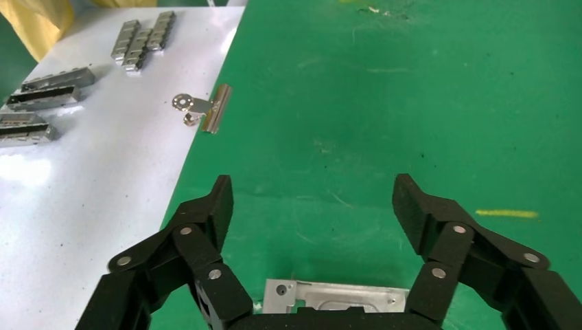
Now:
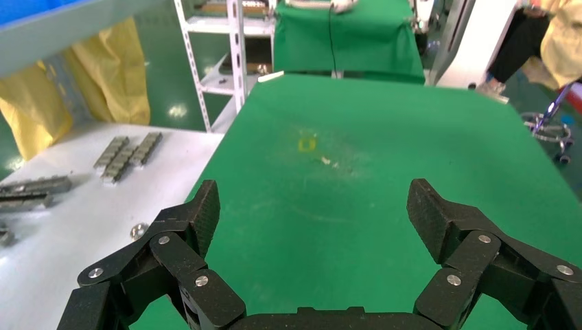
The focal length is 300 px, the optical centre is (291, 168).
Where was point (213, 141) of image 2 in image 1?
[234, 15]
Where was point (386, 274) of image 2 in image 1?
[457, 120]
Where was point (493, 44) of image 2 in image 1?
out of view
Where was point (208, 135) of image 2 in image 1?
[227, 9]
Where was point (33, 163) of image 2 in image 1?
[47, 62]
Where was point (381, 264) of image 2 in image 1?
[451, 110]
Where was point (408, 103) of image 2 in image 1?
out of view
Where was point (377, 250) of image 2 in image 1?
[446, 97]
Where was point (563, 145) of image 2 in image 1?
out of view
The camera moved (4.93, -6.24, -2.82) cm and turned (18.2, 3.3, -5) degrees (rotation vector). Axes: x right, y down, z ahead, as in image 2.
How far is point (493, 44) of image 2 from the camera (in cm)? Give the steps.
Same point in image 1: out of view, so can't triangulate
Depth ≈ 173.0 cm
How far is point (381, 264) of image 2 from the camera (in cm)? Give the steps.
Same point in image 1: (451, 110)
Lens distortion: small
Without the rotation = (451, 110) rotated by (-18.2, -3.3, 5) degrees = (429, 219)
Parallax in x = 429 - 381 = 48 px
Pixels from centre = 429 - 291 = 138 px
Depth = (focal length × move right - pixels from centre × move ahead) / parallax = (300 × 4.93 - 138 × (-2.82)) / 48 = (1479 - (-389.16)) / 48 = 1868.16 / 48 = 38.9 cm
